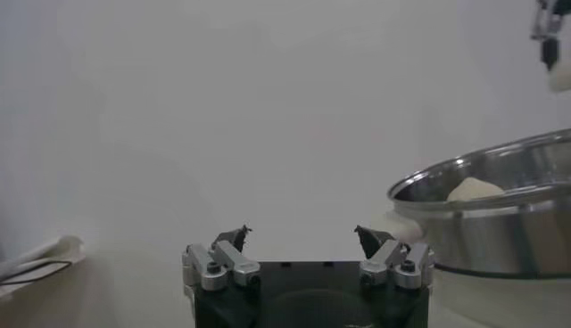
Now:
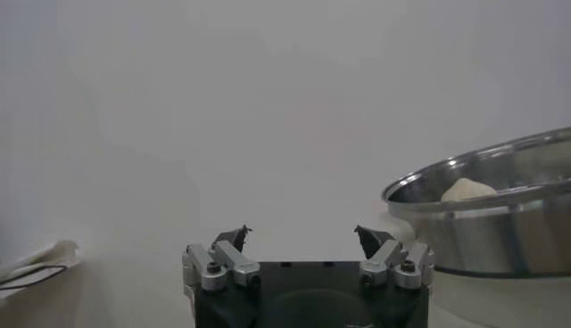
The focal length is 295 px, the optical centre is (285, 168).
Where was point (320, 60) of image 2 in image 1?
[326, 57]
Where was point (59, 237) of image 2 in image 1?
[64, 233]
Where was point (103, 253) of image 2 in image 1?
[108, 249]
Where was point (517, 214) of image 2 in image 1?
[527, 214]
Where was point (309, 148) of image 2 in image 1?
[313, 146]
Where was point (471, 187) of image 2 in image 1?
[478, 187]
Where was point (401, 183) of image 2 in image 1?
[407, 181]
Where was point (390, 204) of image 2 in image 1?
[396, 203]
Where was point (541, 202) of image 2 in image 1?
[552, 203]
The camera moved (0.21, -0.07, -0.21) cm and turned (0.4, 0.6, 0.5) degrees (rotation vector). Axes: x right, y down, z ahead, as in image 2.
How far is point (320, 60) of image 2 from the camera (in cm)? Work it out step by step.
Match in image 1: (326, 57)
Lens distortion: small
Corrected for the turn = (326, 57) rotated by (-0.4, -0.6, -0.5) degrees = (322, 59)
Shift in x = 322 - 320 = 2 px, too small to triangulate
Estimated depth ≈ 63.5 cm
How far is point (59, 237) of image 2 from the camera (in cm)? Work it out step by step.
Match in image 1: (64, 233)
Lens distortion: small
Corrected for the turn = (64, 233) rotated by (-0.4, -0.6, -0.5) degrees = (59, 238)
Shift in y = 238 - 237 = 1 px, too small to triangulate
Estimated depth ≈ 65.8 cm
